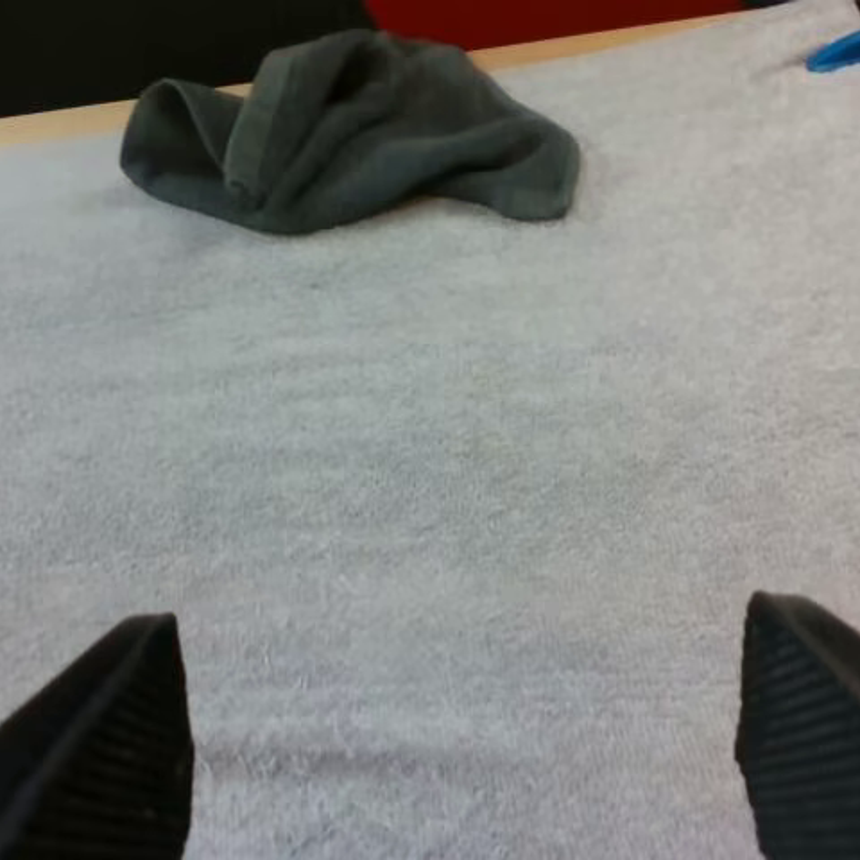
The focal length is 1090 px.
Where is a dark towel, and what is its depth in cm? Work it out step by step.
Pixel: (361, 120)
Edge pixels: (125, 142), (545, 119)
Size in pixels = sqrt((545 - 125)**2 + (142 - 119)**2) = 421 px
Physical size ~ 23.4 cm
Depth = focal length * physical size / size in pixels = 1090 * 23.4 / 421 = 60.6 cm
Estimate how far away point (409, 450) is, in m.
0.448
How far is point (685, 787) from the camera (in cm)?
32.6
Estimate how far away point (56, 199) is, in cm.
65.1
